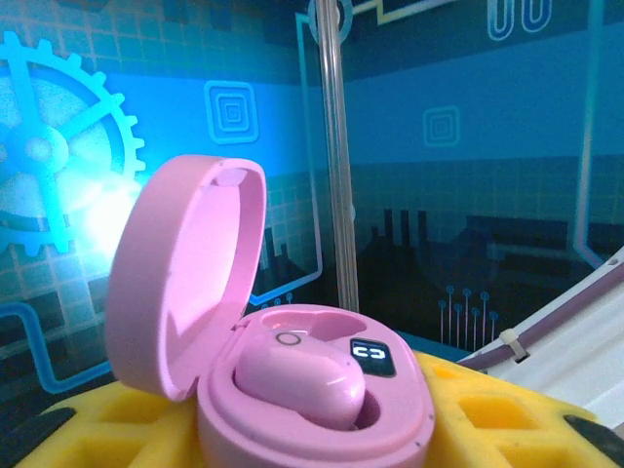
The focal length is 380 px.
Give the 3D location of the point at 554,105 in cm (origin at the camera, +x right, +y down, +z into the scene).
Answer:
(40.0, -21.1, 61.9)

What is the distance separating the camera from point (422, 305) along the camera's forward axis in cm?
87.9

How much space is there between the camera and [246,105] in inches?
29.48

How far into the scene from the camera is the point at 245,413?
54 mm

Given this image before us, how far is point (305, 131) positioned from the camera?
2.852 feet

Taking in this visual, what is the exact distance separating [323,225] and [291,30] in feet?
1.454

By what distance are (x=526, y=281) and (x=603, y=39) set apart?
1.338 feet

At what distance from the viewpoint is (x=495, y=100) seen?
2.219 feet

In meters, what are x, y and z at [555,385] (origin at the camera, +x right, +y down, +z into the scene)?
(0.117, 0.073, 0.180)

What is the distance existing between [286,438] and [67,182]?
1.993 feet

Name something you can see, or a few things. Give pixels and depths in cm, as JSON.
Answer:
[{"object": "pink charging case", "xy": [292, 441], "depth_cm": 5.0}]

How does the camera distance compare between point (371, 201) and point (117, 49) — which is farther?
point (371, 201)

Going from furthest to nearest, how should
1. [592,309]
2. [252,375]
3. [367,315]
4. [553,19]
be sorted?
[367,315]
[553,19]
[592,309]
[252,375]

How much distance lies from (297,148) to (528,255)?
0.517 metres

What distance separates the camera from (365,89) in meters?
0.847

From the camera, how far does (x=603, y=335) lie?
0.184 meters

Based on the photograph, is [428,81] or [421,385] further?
[428,81]

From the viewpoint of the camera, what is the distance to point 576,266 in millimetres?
649
